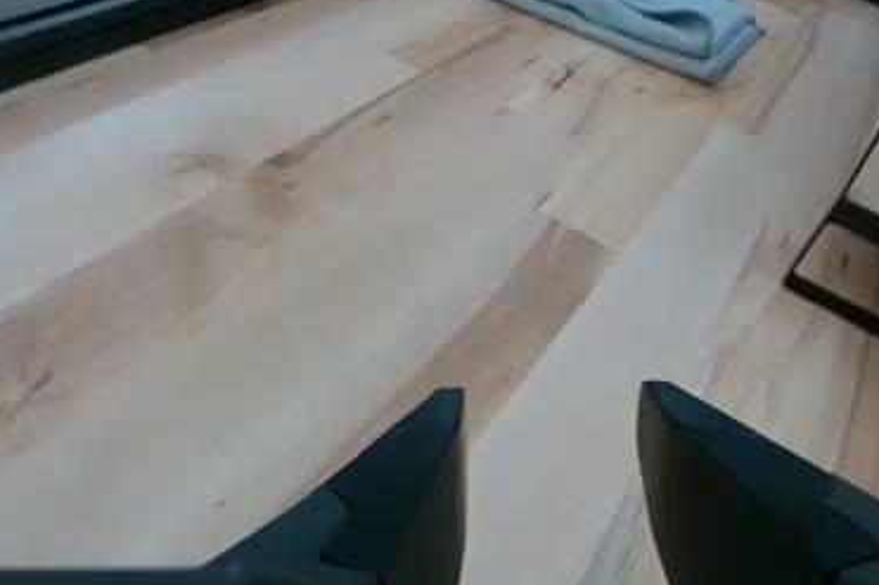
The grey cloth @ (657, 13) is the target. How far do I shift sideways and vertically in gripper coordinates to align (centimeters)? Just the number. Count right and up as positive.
[+9.2, +5.2]
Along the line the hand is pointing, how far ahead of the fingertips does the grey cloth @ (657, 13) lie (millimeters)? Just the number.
378
